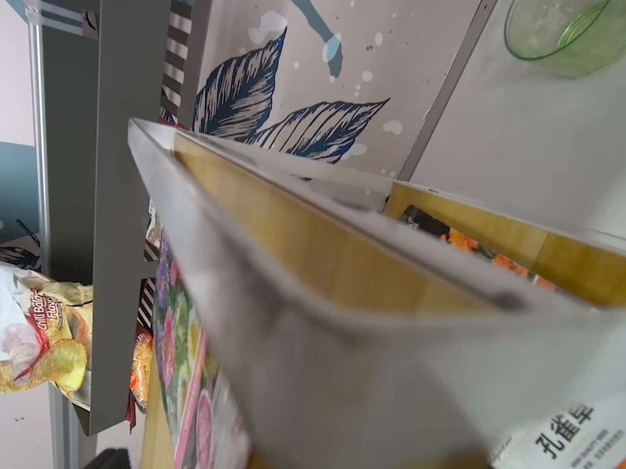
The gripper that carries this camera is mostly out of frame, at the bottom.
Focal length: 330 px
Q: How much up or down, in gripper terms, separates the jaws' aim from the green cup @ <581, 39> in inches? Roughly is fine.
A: Up by 5 in.
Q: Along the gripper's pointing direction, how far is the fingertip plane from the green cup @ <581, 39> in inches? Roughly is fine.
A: 9 in.
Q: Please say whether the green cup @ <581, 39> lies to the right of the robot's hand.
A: Yes.
